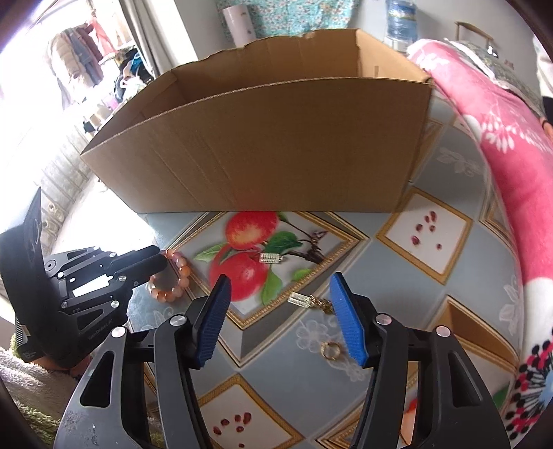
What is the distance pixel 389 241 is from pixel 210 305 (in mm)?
131

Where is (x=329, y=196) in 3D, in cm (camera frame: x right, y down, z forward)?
(3.4, -2.3, 15.4)

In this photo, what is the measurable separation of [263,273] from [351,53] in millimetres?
292

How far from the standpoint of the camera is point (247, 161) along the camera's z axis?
0.131m

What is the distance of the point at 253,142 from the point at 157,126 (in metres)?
0.065

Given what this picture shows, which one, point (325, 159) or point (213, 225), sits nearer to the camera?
point (325, 159)

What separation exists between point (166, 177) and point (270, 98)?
11.5 centimetres

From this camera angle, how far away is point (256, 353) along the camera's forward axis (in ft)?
0.414

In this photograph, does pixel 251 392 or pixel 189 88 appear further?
pixel 189 88

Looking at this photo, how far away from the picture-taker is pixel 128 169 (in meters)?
0.147

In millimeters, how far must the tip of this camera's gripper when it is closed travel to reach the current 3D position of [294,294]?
20

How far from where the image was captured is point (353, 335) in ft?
0.246

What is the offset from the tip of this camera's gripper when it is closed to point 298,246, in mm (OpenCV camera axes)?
(11, -22, 34)

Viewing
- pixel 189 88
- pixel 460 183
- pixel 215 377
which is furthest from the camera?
pixel 189 88

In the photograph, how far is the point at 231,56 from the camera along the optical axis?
0.748 ft

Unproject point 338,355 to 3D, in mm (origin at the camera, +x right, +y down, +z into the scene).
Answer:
(36, 82, 116)

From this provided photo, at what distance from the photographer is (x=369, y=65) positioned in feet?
0.521

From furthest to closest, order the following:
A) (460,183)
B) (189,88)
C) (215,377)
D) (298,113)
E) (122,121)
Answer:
1. (189,88)
2. (122,121)
3. (460,183)
4. (215,377)
5. (298,113)

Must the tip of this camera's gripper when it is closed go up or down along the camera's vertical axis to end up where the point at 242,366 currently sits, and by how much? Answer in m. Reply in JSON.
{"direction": "down", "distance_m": 0.060}

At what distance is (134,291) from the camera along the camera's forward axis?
0.171m

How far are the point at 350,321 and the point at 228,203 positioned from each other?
14.1 cm

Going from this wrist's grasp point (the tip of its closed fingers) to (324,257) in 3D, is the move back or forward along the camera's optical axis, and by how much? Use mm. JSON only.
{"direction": "forward", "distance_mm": 25}

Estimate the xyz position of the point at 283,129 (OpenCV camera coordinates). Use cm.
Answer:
(0.1, -5.2, 10.5)

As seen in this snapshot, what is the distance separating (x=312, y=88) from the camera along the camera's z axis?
3.18 inches

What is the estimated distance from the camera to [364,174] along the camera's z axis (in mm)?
128

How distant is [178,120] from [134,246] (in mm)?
174

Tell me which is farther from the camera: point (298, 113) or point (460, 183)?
point (460, 183)
